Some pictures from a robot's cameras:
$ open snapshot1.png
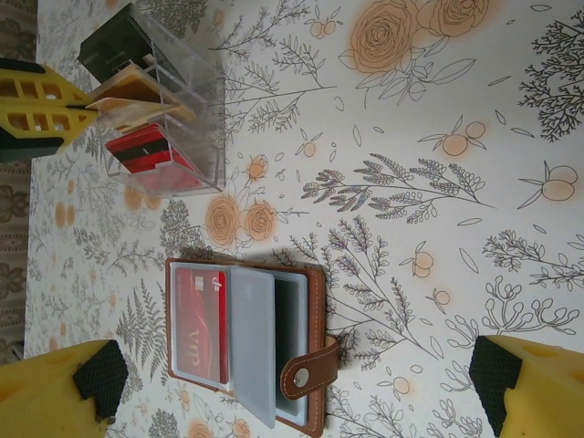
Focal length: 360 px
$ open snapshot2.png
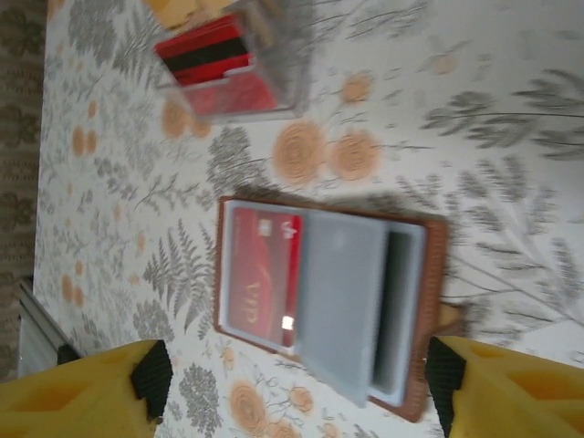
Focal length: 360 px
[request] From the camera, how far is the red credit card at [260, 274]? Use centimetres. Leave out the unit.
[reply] 23.5
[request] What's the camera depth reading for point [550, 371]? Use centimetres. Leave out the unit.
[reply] 7.0
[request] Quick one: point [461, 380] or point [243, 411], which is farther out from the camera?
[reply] point [243, 411]
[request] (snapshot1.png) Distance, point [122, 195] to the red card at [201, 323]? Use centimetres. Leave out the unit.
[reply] 19.4
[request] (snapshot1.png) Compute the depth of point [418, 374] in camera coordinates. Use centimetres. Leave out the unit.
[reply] 18.6
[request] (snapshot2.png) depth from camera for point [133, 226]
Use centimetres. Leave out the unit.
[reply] 36.8
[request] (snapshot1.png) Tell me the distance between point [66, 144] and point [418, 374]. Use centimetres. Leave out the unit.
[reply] 24.8
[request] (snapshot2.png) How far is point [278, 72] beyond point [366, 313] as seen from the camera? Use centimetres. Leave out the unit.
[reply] 3.6
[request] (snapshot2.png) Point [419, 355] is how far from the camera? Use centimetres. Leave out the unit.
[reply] 17.6
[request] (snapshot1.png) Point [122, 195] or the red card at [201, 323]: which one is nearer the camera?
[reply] red card at [201, 323]
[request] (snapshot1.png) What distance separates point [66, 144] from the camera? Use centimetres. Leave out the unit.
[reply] 22.2
